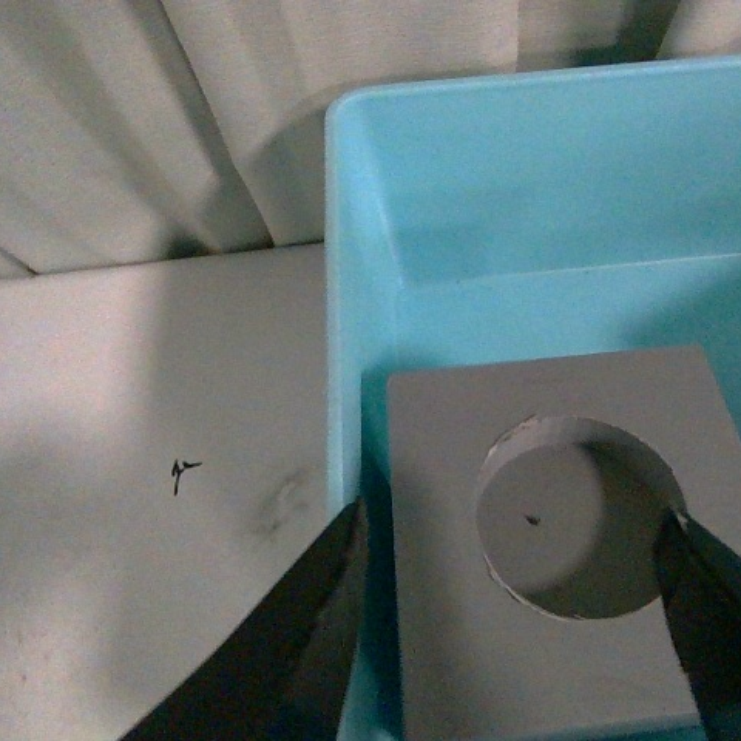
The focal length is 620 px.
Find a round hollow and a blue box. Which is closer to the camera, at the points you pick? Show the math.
Round hollow: at (575, 500), depth: about 16.9 cm
Blue box: at (737, 207), depth: about 26.4 cm
Compare the depths: 16.9 < 26.4
Closer: round hollow
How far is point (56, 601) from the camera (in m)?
0.231
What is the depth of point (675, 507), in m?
0.160
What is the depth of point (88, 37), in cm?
19.0
